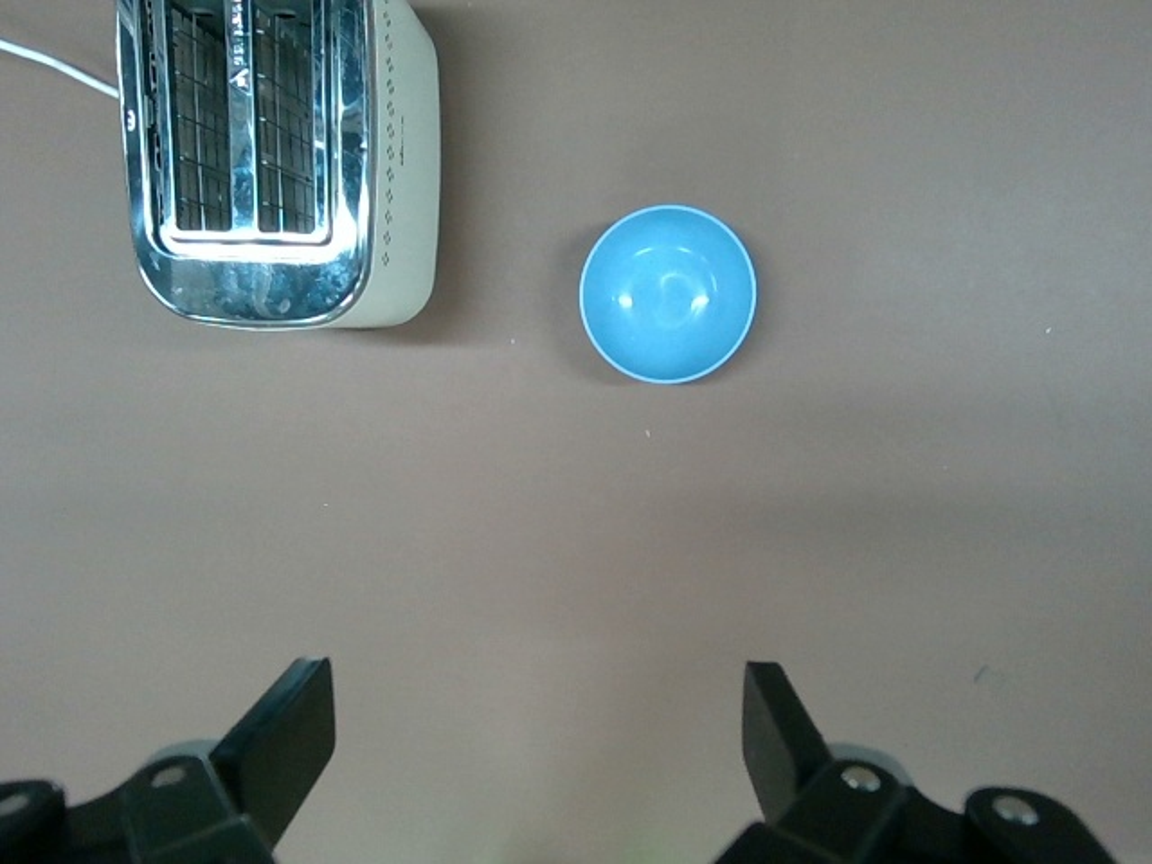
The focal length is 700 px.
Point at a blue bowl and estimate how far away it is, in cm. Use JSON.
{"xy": [670, 278], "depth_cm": 56.5}
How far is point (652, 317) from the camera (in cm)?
57.0
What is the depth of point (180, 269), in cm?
43.0
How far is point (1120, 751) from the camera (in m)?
0.62
